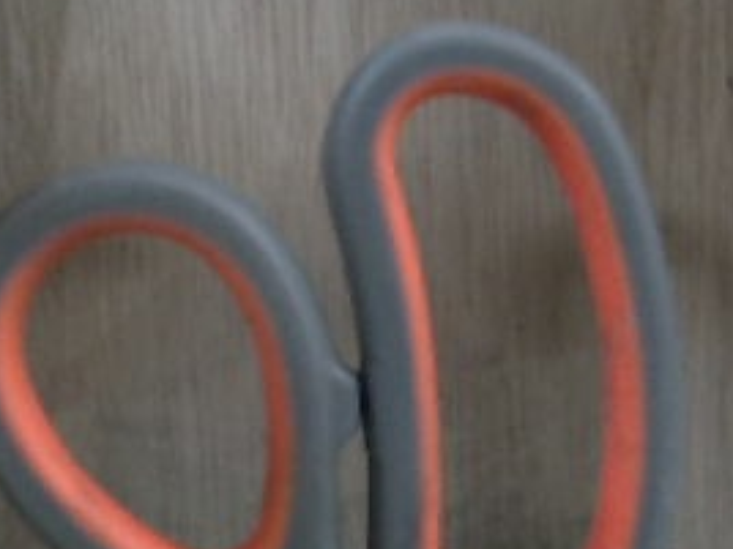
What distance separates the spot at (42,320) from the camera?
approximately 188 millimeters

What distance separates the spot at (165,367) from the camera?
approximately 189 millimeters

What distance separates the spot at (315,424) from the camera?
approximately 141 millimeters

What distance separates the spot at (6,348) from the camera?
approximately 140 millimeters

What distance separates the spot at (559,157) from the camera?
approximately 150 millimeters

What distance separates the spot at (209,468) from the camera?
approximately 190 millimeters

